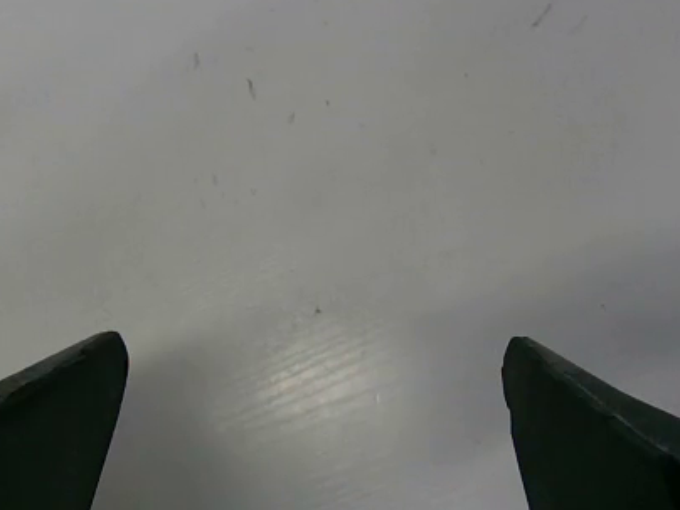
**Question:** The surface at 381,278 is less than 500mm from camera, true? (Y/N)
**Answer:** Y

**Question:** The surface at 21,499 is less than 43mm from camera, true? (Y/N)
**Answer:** N

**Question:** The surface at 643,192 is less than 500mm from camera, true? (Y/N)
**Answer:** Y

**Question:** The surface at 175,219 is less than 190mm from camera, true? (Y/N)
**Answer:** N

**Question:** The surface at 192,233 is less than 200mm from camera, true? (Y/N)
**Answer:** N

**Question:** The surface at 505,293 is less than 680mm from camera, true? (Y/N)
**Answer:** Y

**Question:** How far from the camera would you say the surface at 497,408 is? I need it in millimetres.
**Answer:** About 298mm

